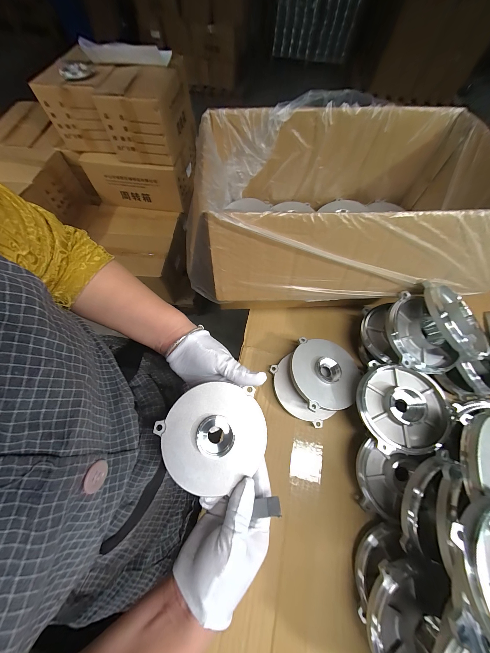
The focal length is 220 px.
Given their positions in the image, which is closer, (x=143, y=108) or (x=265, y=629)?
(x=265, y=629)

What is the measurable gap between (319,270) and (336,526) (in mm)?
348

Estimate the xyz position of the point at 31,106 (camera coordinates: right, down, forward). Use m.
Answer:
(-1.009, -1.042, 1.028)

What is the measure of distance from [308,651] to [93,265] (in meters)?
0.512

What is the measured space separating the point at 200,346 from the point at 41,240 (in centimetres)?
18.7

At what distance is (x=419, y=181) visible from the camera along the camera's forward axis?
46.2 centimetres

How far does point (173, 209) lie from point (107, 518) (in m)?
1.205

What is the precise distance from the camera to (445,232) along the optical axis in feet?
0.883

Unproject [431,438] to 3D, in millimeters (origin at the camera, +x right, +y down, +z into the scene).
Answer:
(238, 143, 278)

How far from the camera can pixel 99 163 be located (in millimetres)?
933

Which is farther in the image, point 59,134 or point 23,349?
point 59,134

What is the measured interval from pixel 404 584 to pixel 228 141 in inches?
25.84

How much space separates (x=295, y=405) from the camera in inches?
13.48

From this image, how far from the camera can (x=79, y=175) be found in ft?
3.367

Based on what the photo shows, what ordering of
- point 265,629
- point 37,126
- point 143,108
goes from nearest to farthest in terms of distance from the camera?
point 265,629
point 143,108
point 37,126

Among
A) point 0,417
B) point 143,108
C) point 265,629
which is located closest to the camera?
point 0,417

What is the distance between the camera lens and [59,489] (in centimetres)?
12.8

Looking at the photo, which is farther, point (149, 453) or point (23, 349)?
point (149, 453)

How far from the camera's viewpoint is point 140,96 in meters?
0.711

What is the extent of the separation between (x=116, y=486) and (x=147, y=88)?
1100mm

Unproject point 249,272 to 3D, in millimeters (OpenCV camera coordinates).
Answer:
(5, -73, 294)

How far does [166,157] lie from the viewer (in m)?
0.882

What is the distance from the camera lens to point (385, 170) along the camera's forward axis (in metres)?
0.457
